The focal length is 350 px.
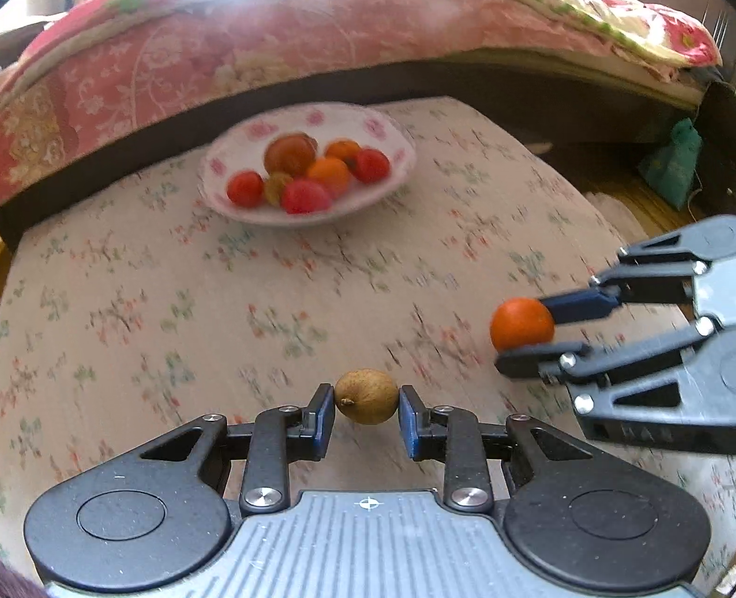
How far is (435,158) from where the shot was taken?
311 millimetres

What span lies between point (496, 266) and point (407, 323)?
81 mm

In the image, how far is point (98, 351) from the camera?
187 mm

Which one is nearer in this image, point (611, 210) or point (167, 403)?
point (167, 403)

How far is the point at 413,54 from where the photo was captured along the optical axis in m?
0.345

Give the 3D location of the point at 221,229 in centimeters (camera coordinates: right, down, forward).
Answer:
(-11.4, -5.5, 25.4)

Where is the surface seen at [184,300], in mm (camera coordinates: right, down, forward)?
(-124, 0, 214)

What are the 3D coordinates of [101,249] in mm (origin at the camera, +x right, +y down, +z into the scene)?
(-235, -46, 242)

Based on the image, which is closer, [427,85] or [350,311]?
[350,311]

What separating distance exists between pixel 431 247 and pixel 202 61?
0.299m

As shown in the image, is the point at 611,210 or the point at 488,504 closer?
the point at 488,504

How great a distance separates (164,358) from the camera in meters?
0.188

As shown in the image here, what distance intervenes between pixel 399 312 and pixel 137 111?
0.333 metres

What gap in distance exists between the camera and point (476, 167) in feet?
0.998

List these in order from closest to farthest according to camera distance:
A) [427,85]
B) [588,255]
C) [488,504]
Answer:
[488,504], [588,255], [427,85]

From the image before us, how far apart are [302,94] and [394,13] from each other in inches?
5.80

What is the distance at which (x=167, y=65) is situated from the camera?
0.254 metres

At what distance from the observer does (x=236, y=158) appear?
0.941ft

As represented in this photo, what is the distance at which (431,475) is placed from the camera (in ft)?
0.511

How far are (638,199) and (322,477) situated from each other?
3.677 feet

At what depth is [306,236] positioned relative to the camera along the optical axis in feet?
0.816

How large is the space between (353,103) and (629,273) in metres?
0.348

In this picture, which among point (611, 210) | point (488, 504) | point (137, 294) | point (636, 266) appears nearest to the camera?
point (488, 504)
